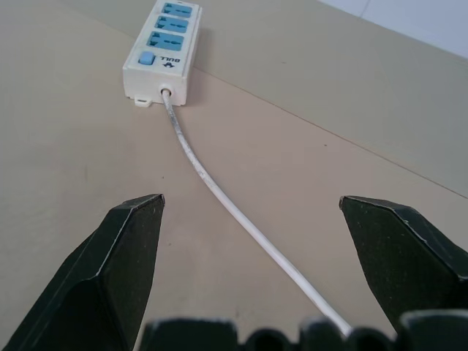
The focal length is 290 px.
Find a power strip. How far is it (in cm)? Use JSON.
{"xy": [159, 60], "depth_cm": 26.1}
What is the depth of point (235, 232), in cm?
22.1
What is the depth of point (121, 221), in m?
0.071
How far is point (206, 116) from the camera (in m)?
0.289
